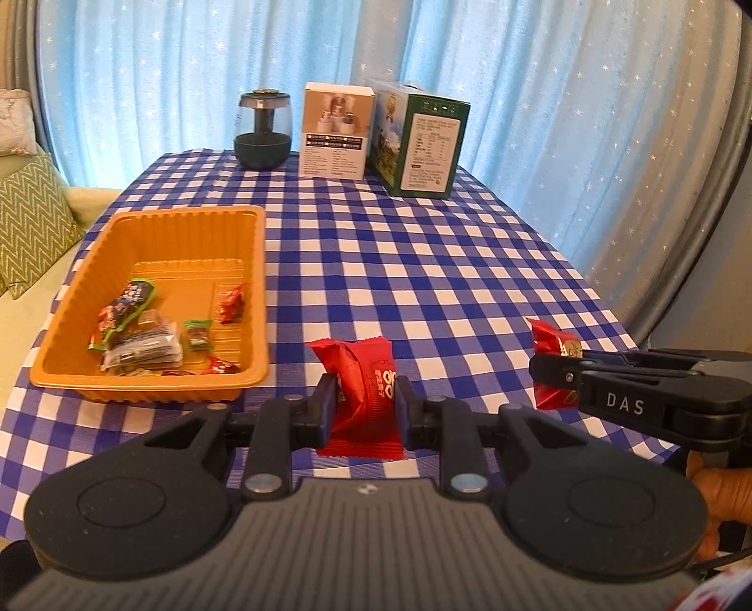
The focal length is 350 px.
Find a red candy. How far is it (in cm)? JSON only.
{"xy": [364, 429], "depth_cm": 14.0}
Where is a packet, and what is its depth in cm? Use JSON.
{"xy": [139, 291], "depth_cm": 33.5}
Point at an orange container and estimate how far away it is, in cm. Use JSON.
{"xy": [197, 253], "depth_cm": 42.7}
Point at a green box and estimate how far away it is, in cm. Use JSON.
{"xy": [419, 128], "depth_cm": 57.9}
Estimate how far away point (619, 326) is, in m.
0.452
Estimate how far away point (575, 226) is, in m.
1.025
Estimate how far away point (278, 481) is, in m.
0.060
